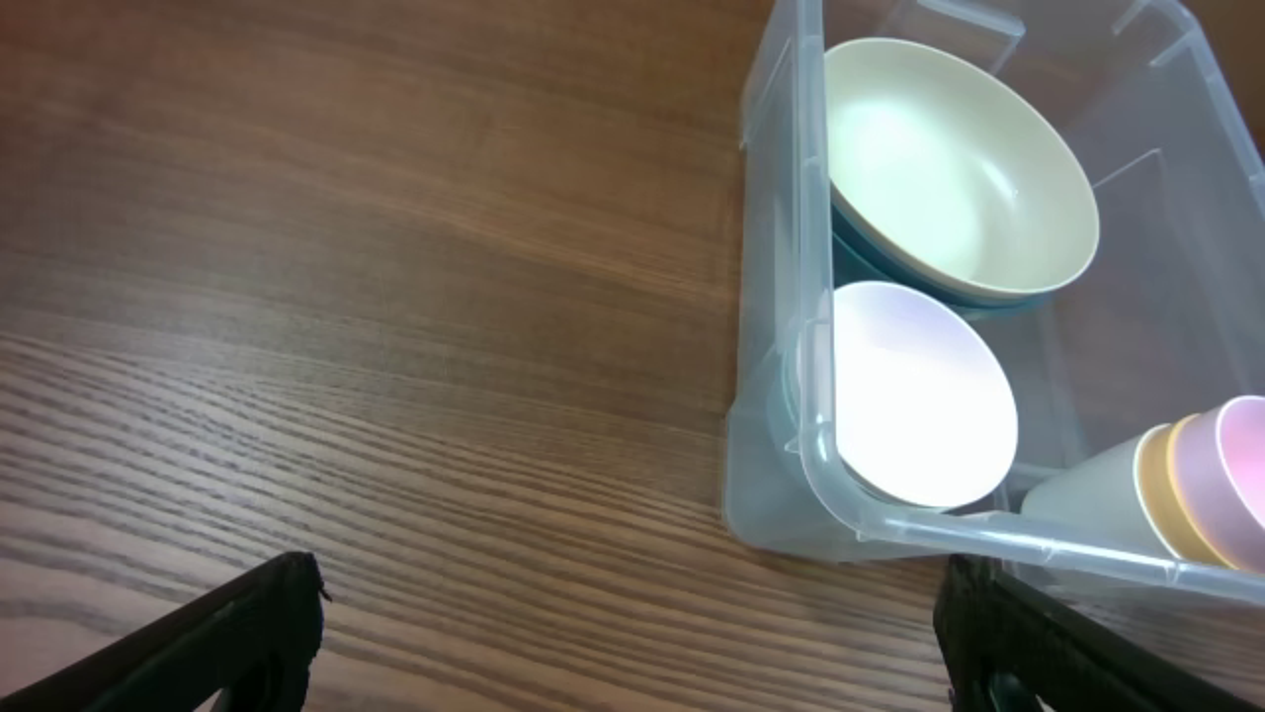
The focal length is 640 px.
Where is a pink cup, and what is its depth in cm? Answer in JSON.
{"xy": [1222, 436], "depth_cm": 26.8}
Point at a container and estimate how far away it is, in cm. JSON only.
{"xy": [1127, 356], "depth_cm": 41.8}
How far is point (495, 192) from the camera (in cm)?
39.2
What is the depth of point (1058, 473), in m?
0.36
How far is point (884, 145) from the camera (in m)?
0.44
